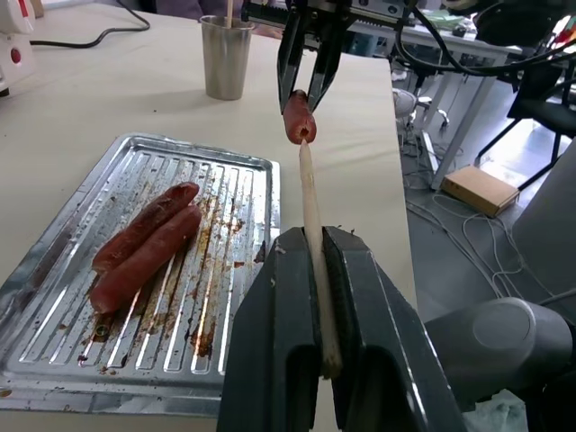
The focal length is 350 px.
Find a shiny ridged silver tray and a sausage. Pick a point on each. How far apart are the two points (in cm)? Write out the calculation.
Shiny ridged silver tray: at (150, 359), depth ≈ 16.5 cm
Sausage: at (117, 288), depth ≈ 18.3 cm
Offset across the image ≈ 3.8 cm
Depth offset = 18.3 - 16.5 = 1.8 cm
Straight-line distance = sqrt(offset across the image^2 + depth offset^2) = sqrt(3.8^2 + 1.8^2) = 4.2 cm
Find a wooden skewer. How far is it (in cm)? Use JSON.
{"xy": [312, 227], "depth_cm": 9.6}
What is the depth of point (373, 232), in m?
0.275
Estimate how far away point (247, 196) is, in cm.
27.9
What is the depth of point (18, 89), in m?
0.383
